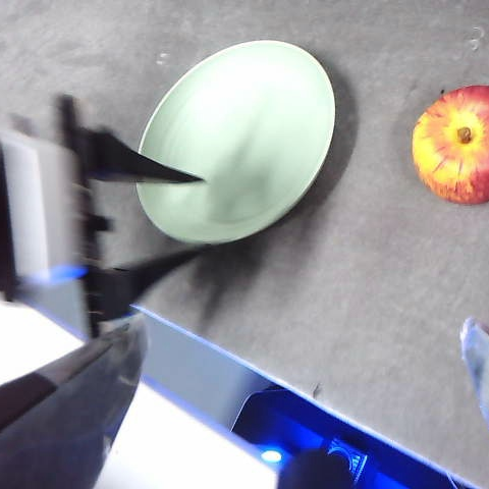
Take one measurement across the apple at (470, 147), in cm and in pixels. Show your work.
Real size ~ 7.3 cm
Edge pixels: (470, 86), (470, 204)
Size in pixels = 204 - 86 = 118 px
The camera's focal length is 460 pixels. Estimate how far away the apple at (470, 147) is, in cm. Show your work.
Distance from the camera = focal length * real size / size in pixels = 460 * 7.3 / 118 = 28.5 cm
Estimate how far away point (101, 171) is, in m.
0.299
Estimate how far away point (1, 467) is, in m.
0.076
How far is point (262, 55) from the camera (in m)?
0.444
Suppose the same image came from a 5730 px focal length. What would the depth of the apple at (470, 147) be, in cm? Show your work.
Distance from the camera = focal length * real size / size in pixels = 5730 * 7.3 / 118 = 354.5 cm
